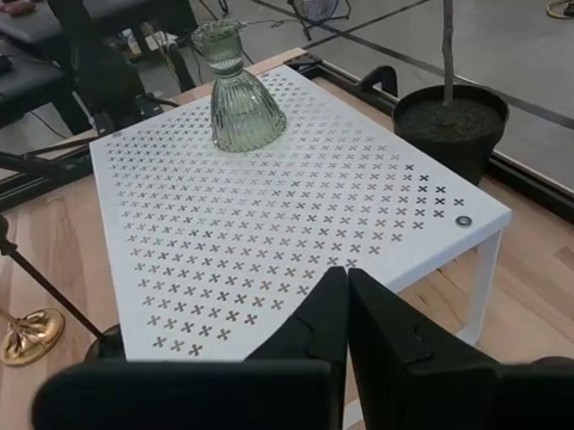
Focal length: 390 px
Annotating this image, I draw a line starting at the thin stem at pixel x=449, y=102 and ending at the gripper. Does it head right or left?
left
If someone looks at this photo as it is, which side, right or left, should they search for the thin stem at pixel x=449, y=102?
right
